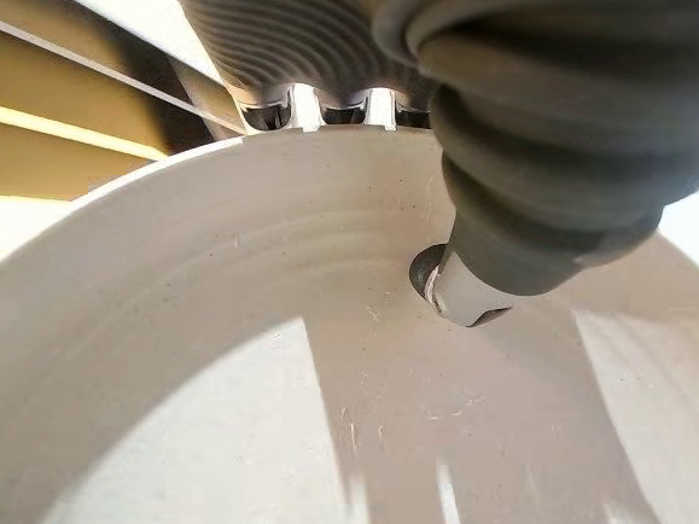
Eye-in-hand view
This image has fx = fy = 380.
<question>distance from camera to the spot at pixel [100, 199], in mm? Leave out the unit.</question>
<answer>100</answer>
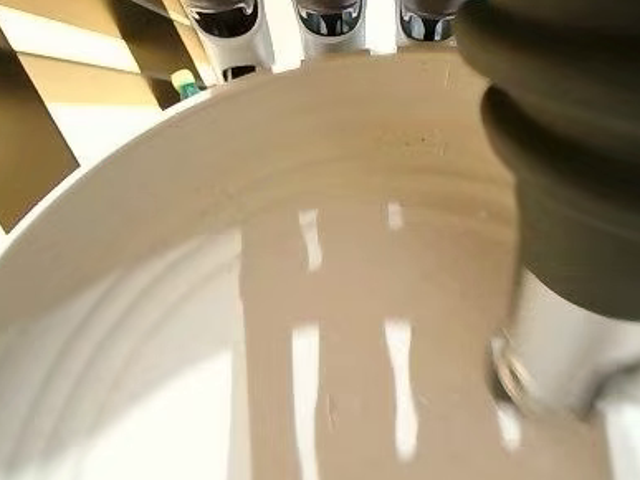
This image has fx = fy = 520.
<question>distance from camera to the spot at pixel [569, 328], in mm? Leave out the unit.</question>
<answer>84</answer>
